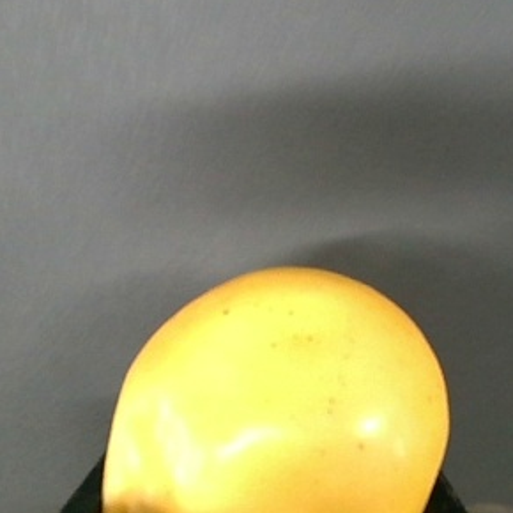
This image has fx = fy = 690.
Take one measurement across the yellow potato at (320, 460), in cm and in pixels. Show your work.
Physical span ≈ 6.0 cm
Opposite edges: (107, 460), (441, 460)
Apparent span = 441 − 107 = 334 px
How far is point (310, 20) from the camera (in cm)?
15.9
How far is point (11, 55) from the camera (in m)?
0.158
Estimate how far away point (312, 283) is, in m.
0.125
